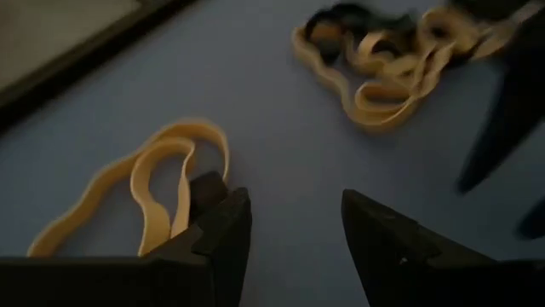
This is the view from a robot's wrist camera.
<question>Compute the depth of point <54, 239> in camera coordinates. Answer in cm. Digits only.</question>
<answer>16.5</answer>
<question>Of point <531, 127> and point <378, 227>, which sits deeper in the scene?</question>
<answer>point <531, 127></answer>
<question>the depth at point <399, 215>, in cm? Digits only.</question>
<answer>8.3</answer>
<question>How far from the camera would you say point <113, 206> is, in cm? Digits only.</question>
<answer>18.0</answer>
